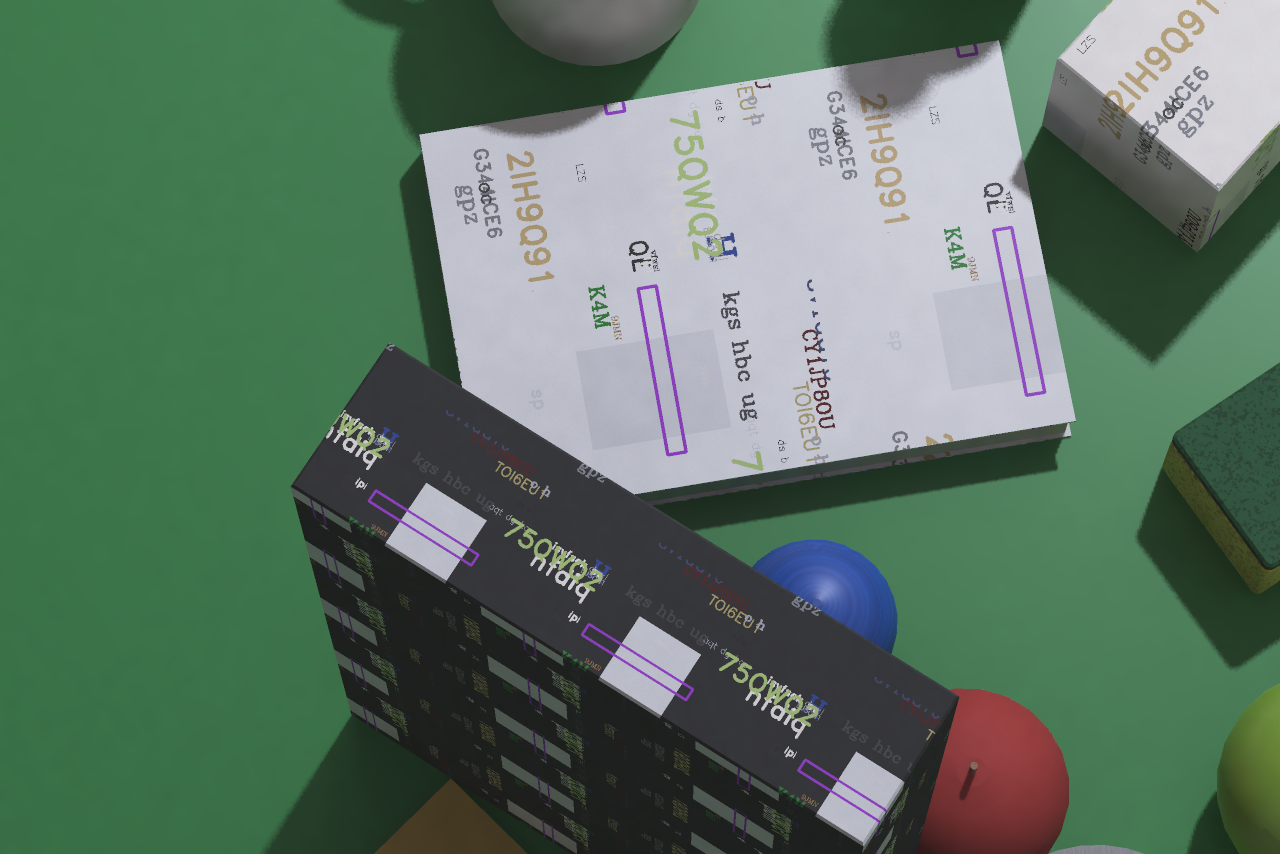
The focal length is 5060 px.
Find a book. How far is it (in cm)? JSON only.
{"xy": [757, 276], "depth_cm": 176.5}
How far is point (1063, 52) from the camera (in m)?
1.73
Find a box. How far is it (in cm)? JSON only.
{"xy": [596, 646], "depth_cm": 143.3}
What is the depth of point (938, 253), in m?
1.77
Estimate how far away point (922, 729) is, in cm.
142.6
